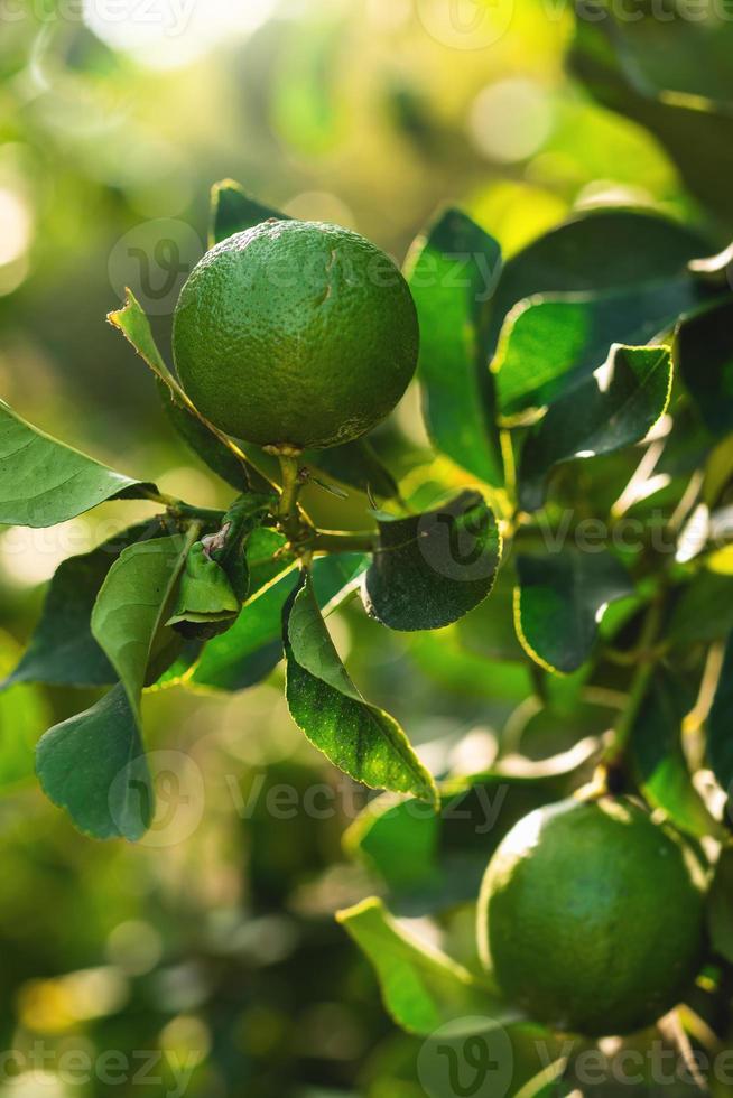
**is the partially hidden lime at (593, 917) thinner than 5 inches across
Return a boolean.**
True

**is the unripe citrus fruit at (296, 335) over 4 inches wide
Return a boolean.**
False

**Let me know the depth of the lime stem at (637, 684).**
16 inches.

